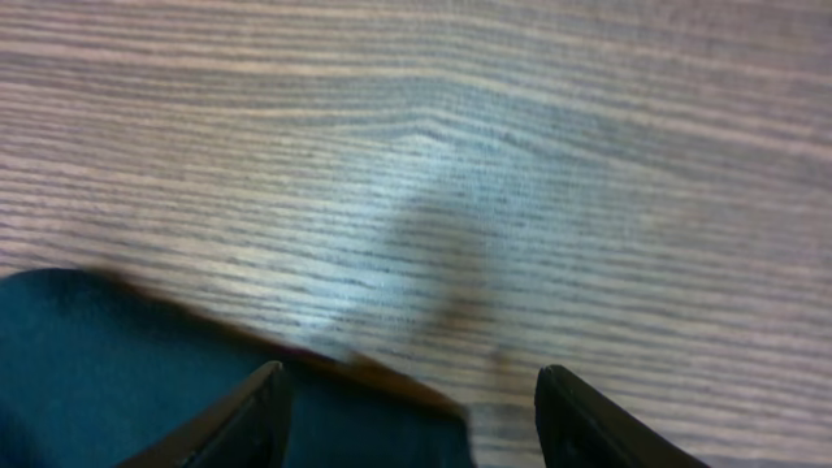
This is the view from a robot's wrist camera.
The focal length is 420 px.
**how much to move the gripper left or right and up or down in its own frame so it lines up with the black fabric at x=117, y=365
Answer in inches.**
3.6 in to the left and 0.8 in down

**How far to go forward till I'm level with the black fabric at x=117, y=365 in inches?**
1.1 in

